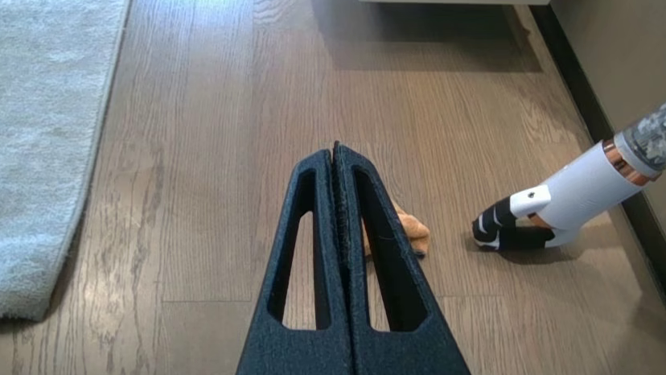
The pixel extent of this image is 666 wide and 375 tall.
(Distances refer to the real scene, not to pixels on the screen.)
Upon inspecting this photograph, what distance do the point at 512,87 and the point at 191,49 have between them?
657 mm

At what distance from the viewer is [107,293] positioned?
2.346 ft

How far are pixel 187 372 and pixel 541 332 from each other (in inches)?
20.10

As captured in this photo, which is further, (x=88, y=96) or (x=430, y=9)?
(x=430, y=9)

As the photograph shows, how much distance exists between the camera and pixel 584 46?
1.028 metres

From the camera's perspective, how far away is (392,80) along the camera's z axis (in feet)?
3.407

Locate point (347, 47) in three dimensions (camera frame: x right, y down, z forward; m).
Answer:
(0.024, -0.293, 1.079)

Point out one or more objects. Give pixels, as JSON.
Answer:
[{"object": "cloth", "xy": [413, 232]}]

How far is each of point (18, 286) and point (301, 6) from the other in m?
0.799

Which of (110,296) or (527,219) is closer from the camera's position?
(110,296)

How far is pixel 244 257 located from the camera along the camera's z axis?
777 mm

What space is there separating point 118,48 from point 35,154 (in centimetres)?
28.7

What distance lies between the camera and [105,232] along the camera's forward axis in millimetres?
768

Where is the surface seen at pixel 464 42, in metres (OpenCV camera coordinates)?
(0.276, -0.313, 1.135)

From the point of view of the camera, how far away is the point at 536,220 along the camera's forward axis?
30.41 inches

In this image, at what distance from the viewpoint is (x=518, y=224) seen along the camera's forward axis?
0.782 metres

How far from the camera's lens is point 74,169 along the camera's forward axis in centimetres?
81.7

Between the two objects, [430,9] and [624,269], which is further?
[430,9]
